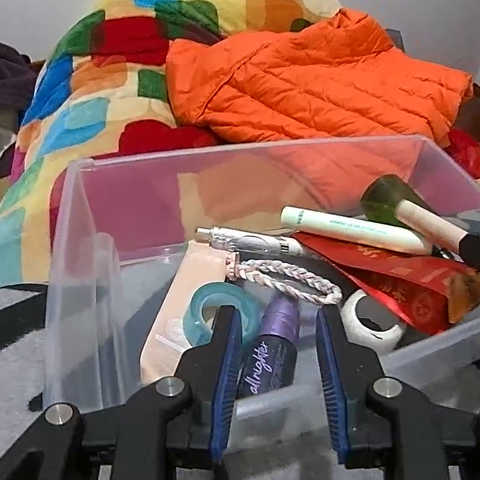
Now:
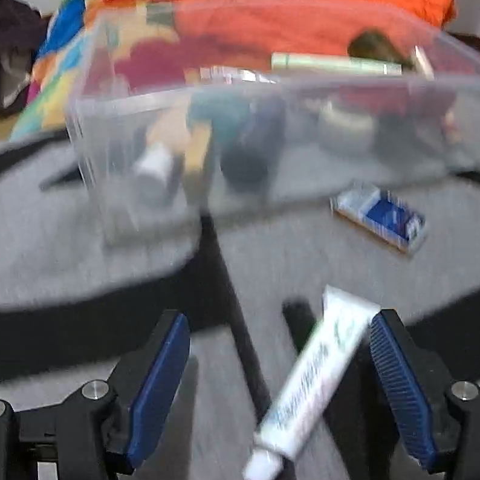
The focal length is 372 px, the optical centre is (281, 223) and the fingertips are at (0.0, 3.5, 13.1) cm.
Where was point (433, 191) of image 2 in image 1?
[452, 395]
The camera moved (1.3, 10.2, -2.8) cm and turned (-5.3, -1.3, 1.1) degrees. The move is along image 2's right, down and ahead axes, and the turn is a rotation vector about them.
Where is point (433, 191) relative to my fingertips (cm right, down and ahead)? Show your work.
Match in image 1: (452, 395)
Lens distortion: too large to triangulate
Depth by eye ≈ 22.0 cm
Right of the camera ≈ 9.6 cm
Down from the camera ≈ -2.0 cm
Offset = (right, down, depth) - fingertips = (9.6, -2.0, 22.0) - (0.0, 3.5, 13.1) = (9.6, -5.5, 8.9) cm
Between the fingers? no
